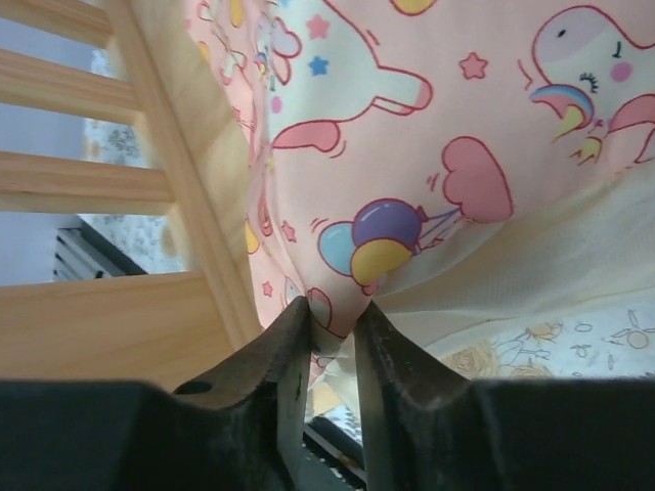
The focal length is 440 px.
Q1. What's the camera's distance to the point at 362,272? Reply in plain English.
A1. The distance between the lens and the point at 362,272 is 13.3 cm.

Q2. Tell me the distance from the camera to the point at 376,118. Reply in plain English.
A2. The depth of the point at 376,118 is 13.0 cm.

Q3. What's the distance to the point at 172,69 from the camera position? Reply in plain English.
A3. Seen from the camera, the point at 172,69 lies at a depth of 31.7 cm.

Q4. How much distance lies between the point at 378,136 and the point at 172,69, point to point? Reply in plain English.
A4. From the point at 378,136 to the point at 172,69 it is 24.3 cm.

